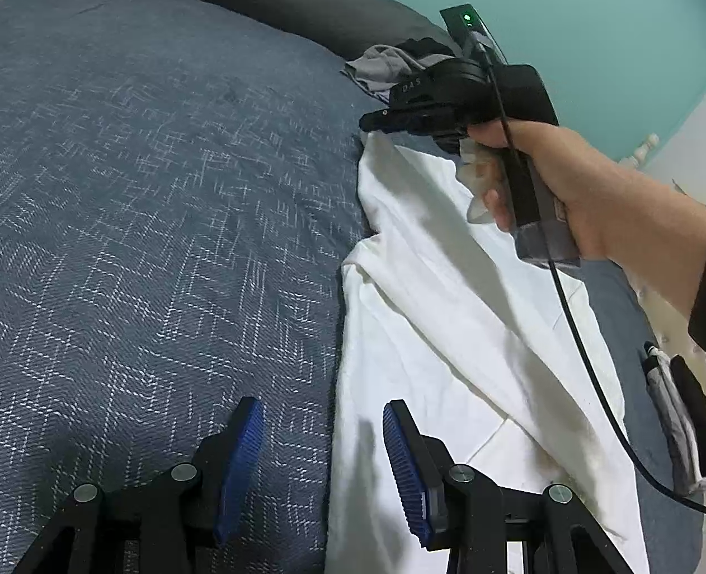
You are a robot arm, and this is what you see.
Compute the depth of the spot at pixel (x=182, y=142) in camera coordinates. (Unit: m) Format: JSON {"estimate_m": 0.186}
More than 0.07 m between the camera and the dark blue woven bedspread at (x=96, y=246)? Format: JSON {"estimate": true}
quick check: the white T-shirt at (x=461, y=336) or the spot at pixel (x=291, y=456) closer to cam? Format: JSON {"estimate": "spot at pixel (x=291, y=456)"}
